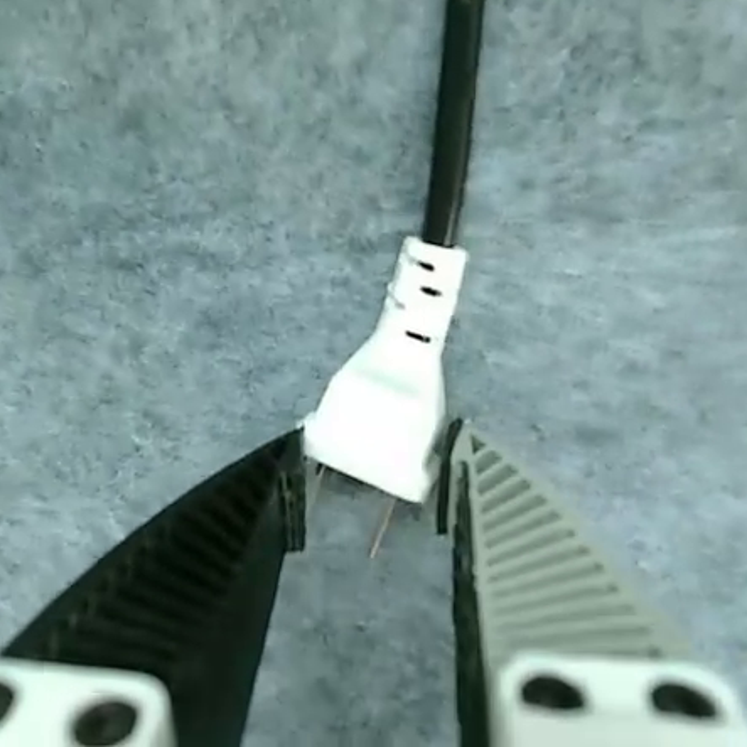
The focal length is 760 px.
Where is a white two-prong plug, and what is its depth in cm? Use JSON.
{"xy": [376, 425], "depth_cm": 12.0}
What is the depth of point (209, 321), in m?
0.122
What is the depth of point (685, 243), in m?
0.108
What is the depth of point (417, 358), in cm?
11.8
